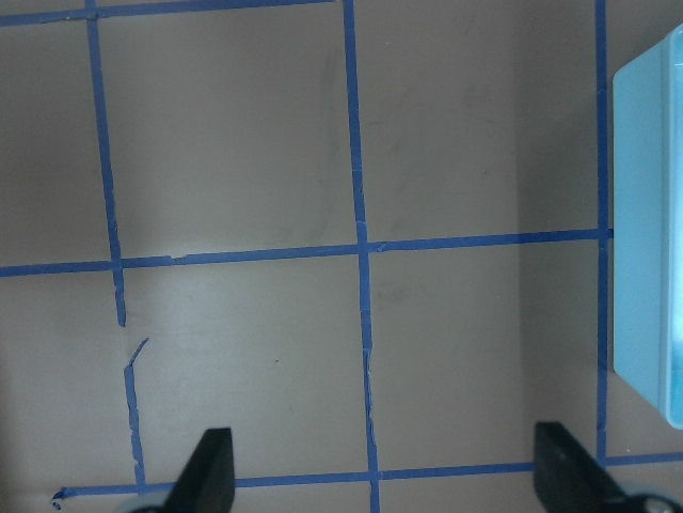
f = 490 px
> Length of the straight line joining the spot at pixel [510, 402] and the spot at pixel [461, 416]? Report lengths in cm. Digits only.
5.3
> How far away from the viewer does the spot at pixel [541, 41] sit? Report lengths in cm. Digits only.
46.8
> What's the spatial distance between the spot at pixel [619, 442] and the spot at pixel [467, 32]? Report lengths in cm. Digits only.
44.6
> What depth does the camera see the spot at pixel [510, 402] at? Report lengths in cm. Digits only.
51.1
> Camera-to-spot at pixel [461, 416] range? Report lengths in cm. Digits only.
51.3
